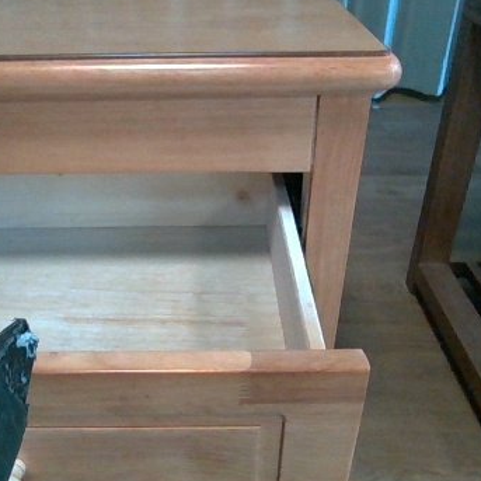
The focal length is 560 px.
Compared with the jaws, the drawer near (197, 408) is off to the left.
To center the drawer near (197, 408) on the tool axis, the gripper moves 1.3 cm to the left and 15.2 cm down.
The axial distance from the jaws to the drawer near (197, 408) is 11.2 cm.
